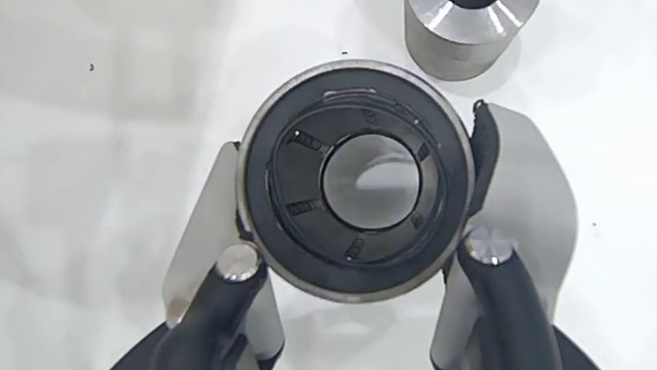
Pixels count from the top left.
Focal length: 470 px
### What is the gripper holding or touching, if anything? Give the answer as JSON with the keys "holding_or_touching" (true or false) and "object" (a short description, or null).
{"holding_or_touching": true, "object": "round ring-like part with a black face and a metallic rim"}

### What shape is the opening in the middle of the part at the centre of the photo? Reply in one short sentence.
The opening is round.

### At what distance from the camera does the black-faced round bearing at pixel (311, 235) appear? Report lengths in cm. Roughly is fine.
10

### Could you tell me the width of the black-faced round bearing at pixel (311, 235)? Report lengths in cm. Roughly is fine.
5

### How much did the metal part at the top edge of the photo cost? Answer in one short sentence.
The photo doesn't show what that metal part cost, so I can't tell.

